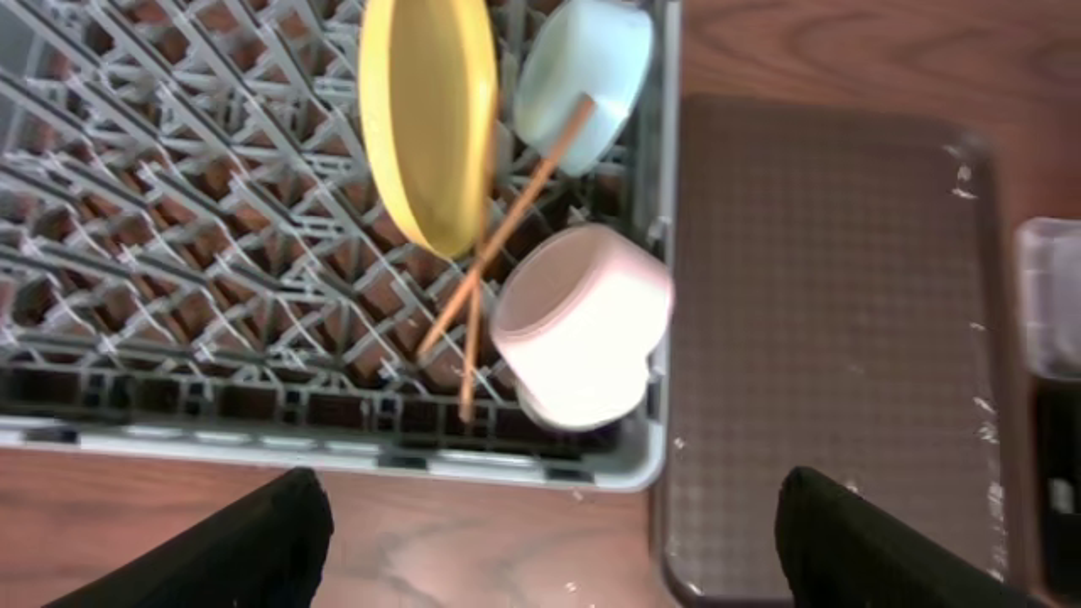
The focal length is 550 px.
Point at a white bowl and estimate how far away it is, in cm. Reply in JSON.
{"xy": [581, 313], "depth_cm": 29.4}
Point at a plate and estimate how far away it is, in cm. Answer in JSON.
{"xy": [428, 110], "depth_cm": 33.8}
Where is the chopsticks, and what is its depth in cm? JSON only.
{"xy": [543, 171], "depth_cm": 33.9}
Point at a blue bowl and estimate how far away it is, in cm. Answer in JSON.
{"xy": [581, 76], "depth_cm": 32.7}
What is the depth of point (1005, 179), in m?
0.489
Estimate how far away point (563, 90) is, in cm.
33.2
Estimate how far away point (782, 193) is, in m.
0.462
